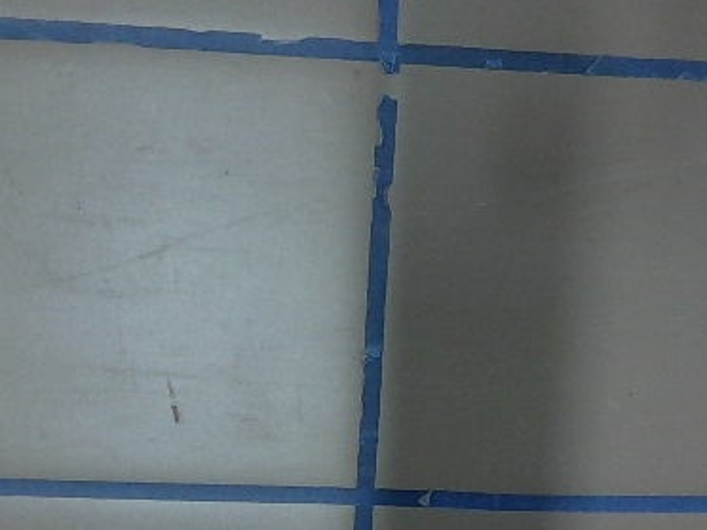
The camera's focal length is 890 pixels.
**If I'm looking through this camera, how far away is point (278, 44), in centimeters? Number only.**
43.1

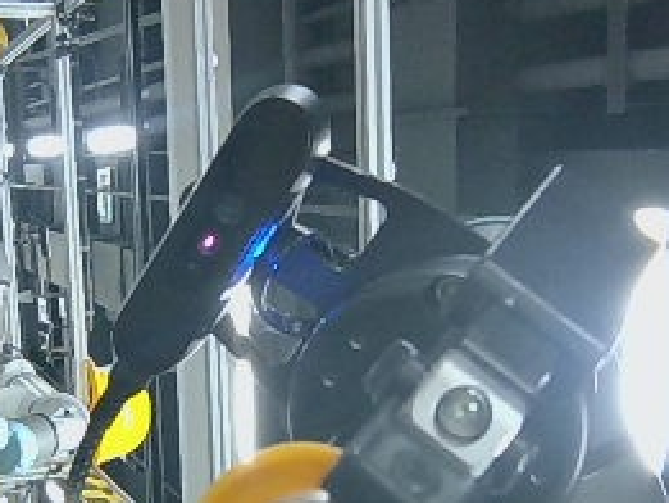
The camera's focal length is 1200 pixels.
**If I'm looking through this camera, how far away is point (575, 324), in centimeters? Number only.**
23.2

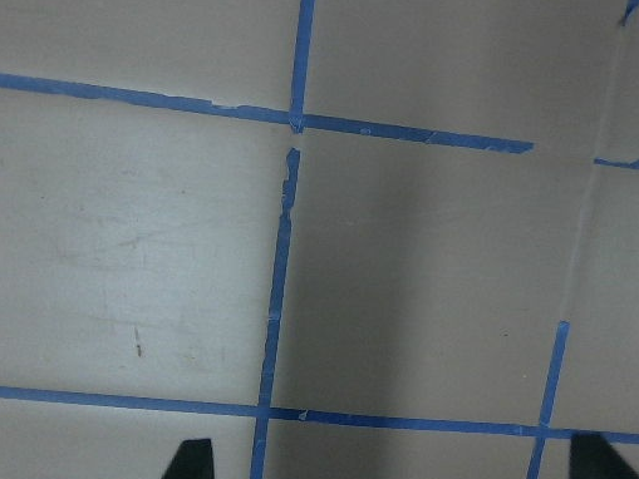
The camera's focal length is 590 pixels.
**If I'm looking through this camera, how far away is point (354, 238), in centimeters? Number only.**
45.4

